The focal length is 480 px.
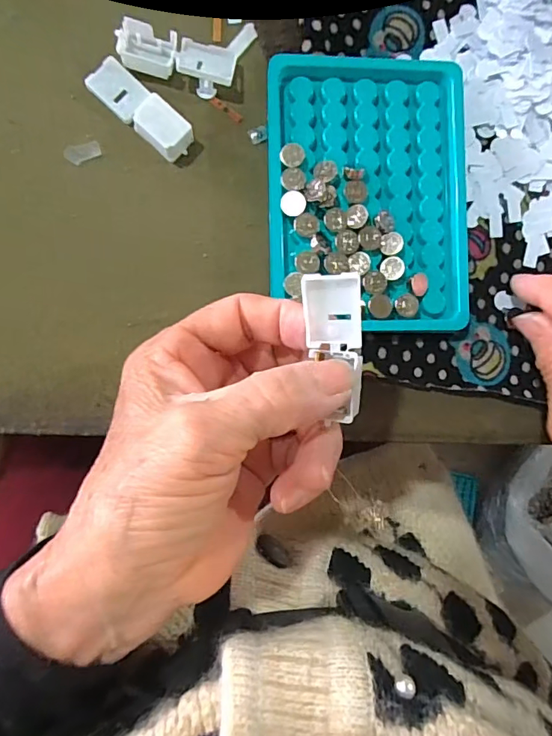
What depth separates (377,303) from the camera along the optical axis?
0.23m

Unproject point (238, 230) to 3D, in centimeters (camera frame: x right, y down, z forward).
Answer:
(-1.9, -6.9, 24.1)

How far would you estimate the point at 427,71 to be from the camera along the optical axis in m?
0.24

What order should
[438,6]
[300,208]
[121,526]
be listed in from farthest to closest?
[438,6], [300,208], [121,526]

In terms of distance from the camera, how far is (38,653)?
0.16 meters

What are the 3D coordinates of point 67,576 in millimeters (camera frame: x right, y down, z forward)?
(-66, 66, 153)

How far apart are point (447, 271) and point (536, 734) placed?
0.20 meters

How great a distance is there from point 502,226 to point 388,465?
0.18 m

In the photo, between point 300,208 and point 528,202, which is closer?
point 300,208

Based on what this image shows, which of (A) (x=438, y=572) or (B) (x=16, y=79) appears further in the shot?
(A) (x=438, y=572)

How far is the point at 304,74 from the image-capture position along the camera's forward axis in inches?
9.11

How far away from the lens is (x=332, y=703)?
0.531ft

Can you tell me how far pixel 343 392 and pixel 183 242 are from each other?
12.6cm

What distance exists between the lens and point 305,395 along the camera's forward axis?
15.5 centimetres

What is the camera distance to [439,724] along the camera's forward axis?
0.16m

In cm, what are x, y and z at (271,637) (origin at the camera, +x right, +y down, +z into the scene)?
(-0.2, 9.9, 17.7)

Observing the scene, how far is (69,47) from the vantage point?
238 mm

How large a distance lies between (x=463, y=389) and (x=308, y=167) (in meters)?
0.13

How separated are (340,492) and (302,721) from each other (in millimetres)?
168

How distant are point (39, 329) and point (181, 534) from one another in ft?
0.45

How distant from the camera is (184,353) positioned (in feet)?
0.57

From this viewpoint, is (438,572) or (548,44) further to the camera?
(438,572)

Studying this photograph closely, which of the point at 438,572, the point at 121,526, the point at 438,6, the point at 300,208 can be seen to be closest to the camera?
the point at 121,526
